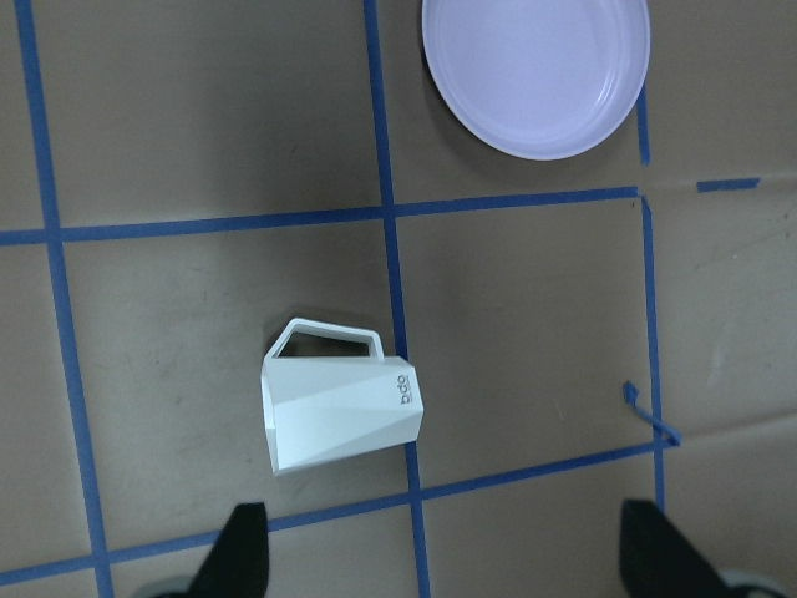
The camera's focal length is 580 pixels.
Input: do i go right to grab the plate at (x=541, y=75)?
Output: yes
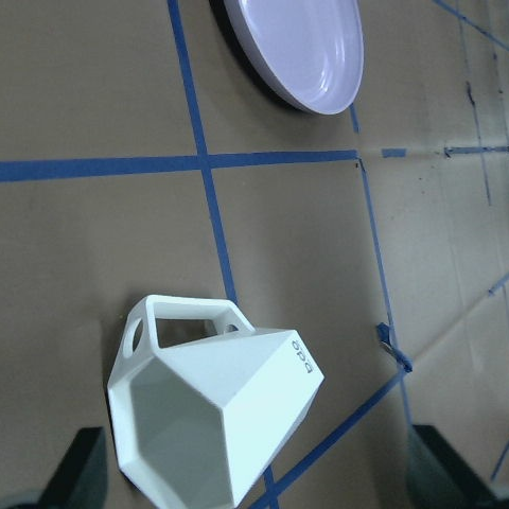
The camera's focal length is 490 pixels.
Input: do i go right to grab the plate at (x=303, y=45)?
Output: yes
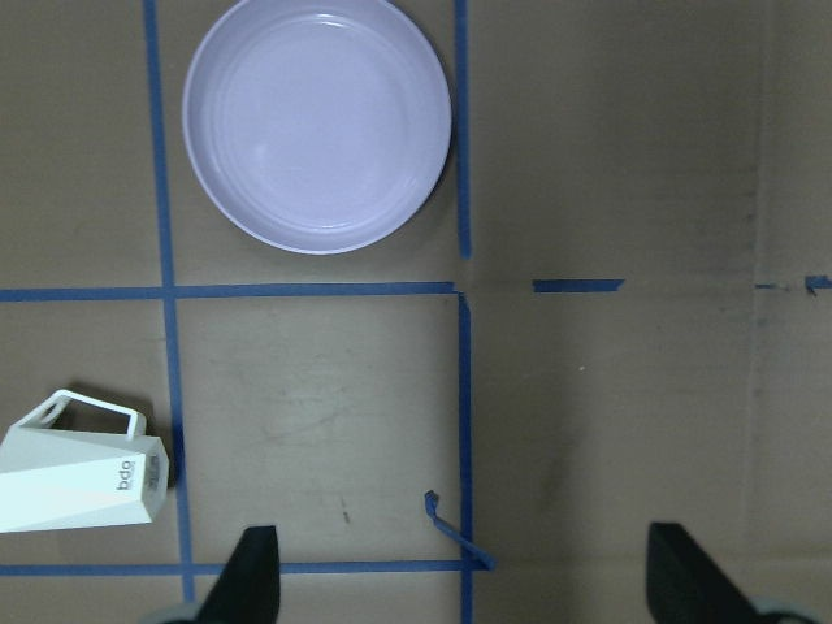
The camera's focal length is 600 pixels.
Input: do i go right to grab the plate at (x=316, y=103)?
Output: no
